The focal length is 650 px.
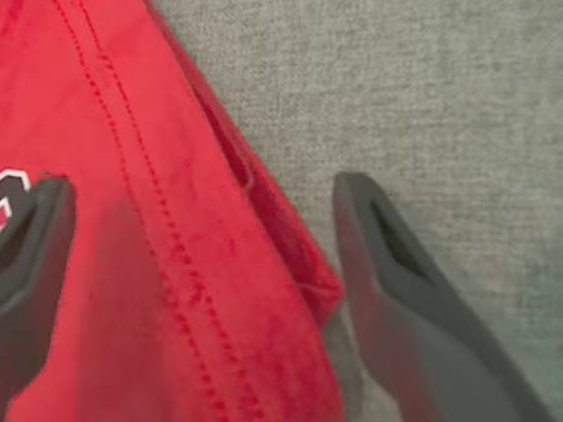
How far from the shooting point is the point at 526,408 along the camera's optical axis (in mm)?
71

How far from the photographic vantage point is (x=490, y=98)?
4.08 inches

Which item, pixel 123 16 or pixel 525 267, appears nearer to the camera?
pixel 525 267

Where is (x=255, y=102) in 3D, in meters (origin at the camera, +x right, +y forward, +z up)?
(-0.005, 0.115, 0.019)

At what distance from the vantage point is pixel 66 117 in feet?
0.41

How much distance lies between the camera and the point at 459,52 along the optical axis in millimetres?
106

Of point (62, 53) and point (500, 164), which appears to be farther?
point (62, 53)

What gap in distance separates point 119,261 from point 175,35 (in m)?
0.04

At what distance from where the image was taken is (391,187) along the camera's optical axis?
106 mm

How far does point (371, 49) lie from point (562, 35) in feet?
0.09

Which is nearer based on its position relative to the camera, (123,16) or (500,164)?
(500,164)

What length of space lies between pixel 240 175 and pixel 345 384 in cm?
3.7

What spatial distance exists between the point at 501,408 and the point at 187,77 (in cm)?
7.5

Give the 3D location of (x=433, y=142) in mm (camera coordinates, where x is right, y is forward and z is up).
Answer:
(23, 105, 11)

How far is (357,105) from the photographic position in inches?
4.30

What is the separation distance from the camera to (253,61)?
11.6cm

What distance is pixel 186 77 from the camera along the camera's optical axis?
0.12 meters

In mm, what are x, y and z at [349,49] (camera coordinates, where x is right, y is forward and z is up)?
(11, 111, 27)

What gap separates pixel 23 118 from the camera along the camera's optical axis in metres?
0.13

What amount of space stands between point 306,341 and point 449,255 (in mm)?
25
